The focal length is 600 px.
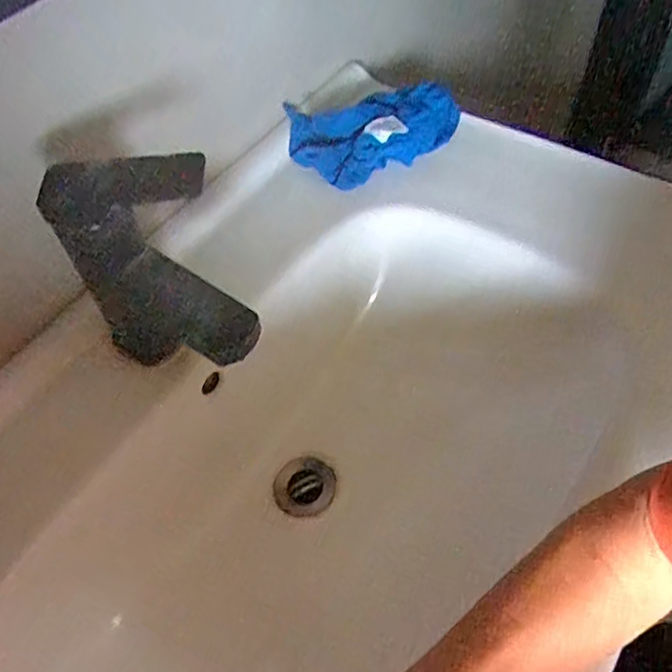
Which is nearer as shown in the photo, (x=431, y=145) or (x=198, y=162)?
(x=198, y=162)

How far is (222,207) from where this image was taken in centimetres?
67.4

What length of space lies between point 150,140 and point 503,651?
0.579 metres

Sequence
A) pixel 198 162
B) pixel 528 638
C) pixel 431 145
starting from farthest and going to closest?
pixel 431 145 → pixel 198 162 → pixel 528 638

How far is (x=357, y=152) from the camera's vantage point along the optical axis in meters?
0.610

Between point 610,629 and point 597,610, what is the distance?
0.015 metres

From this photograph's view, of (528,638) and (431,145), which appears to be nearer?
(528,638)

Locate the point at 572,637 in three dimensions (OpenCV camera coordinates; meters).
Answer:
(0.118, 0.151, 0.299)

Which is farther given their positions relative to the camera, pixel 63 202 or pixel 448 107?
pixel 448 107

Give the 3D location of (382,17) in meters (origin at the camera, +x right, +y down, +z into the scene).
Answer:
(0.049, -0.333, 0.627)

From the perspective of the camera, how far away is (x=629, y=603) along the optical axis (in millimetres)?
303

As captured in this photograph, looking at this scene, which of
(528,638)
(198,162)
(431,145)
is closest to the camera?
(528,638)

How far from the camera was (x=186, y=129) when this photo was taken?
636 mm

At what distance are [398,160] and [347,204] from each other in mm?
72

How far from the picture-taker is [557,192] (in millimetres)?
647

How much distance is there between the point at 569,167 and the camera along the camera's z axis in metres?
0.627

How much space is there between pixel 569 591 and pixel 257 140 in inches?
20.43

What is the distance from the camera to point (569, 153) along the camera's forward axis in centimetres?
63.1

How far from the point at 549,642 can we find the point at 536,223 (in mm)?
440

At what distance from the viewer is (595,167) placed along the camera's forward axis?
0.623 metres

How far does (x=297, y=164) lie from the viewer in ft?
2.053

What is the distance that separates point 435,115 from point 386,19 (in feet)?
0.357

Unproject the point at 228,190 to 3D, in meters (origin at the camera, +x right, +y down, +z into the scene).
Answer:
(-0.119, -0.161, 0.663)
